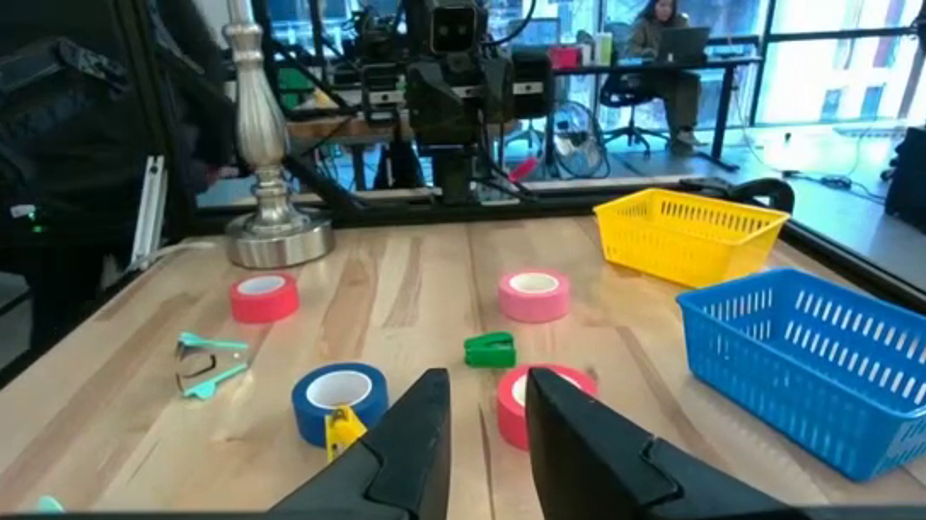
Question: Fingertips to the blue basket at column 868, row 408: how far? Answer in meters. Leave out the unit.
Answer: 0.255

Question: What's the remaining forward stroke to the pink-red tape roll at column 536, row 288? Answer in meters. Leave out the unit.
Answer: 0.370

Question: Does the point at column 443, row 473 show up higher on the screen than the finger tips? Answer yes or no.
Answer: no

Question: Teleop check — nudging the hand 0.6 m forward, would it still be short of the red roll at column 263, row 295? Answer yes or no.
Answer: no

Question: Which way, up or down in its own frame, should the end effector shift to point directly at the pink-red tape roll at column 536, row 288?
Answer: down

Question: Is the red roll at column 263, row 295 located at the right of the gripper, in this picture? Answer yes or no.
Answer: no

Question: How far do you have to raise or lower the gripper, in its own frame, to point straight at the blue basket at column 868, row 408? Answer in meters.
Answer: 0.086 down

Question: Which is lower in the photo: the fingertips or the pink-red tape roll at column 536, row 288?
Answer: the fingertips

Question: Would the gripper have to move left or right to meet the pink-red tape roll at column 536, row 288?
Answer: right

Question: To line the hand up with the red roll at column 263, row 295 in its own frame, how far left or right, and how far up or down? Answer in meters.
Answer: 0.174 left; 0.110 down

